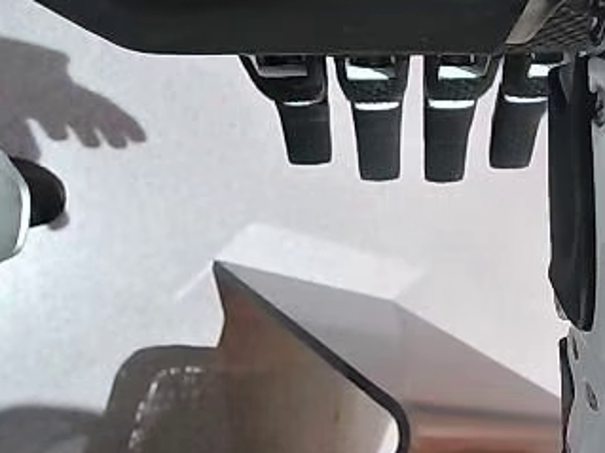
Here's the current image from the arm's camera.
- the spot at (x=131, y=321) z distance from camera: 625 millimetres.
- viewer distance to the spot at (x=397, y=222): 793 millimetres.
- the spot at (x=391, y=258) camera depth: 789 millimetres.
- Distance (the spot at (x=84, y=33), the spot at (x=397, y=222)): 409 millimetres.
- the spot at (x=308, y=268) depth value: 726 millimetres.
- which nearer the spot at (x=84, y=33) vs the spot at (x=494, y=188): The spot at (x=84, y=33).
